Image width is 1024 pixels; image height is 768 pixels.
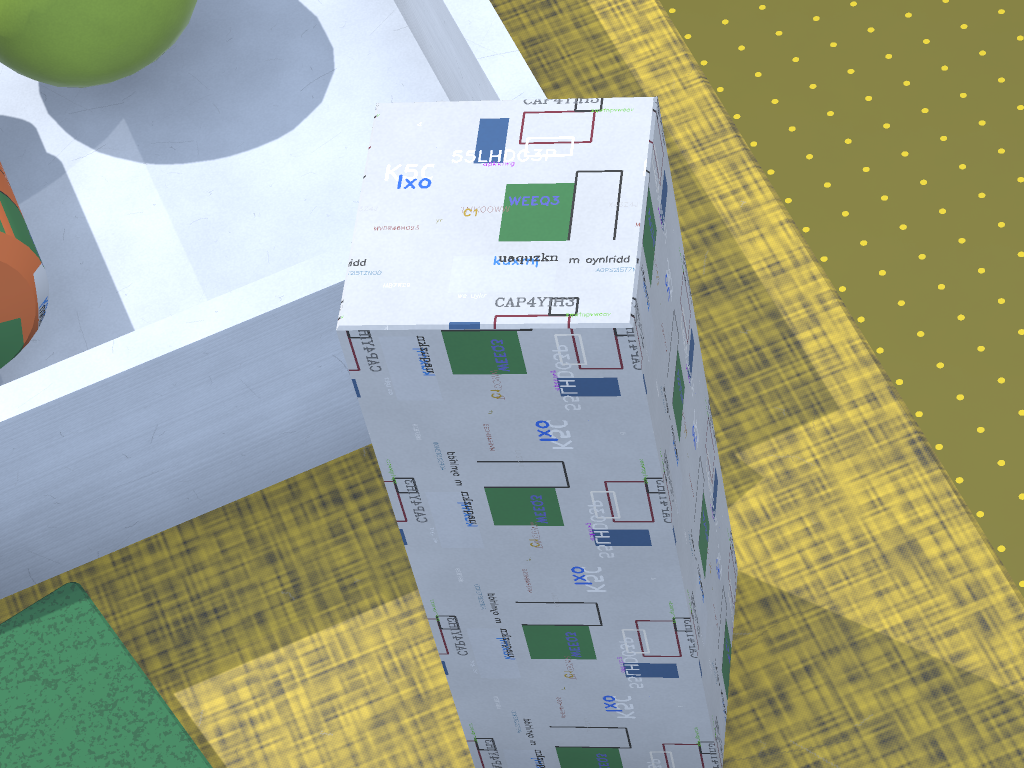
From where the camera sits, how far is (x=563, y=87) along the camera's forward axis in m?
1.022

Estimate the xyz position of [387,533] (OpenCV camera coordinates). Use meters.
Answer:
(-0.037, 0.044, 0.923)

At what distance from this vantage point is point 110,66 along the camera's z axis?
1.017 meters

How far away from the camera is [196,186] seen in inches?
39.99

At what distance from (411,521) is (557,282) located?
3.60 inches

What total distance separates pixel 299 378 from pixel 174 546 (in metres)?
0.068

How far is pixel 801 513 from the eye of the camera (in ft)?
2.969

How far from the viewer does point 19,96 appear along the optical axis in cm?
105.3

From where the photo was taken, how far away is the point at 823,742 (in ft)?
2.814

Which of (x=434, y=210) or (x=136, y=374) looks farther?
(x=136, y=374)

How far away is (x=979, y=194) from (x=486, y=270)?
109.3 cm

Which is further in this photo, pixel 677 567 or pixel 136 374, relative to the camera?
pixel 136 374

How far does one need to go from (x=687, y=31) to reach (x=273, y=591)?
101.6 cm

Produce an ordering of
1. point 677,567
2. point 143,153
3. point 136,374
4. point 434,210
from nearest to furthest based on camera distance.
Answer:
point 434,210, point 677,567, point 136,374, point 143,153

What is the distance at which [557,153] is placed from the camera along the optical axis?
0.730 meters

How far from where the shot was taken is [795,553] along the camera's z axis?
897 mm

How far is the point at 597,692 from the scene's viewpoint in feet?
2.705

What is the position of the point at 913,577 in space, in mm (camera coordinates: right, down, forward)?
(114, 55, 886)

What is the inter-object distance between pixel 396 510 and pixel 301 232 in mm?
248

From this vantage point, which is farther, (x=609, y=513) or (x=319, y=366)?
(x=319, y=366)

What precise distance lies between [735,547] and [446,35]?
191mm

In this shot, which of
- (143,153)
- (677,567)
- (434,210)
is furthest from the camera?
(143,153)

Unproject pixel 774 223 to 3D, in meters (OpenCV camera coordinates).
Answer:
(0.082, -0.050, 0.973)
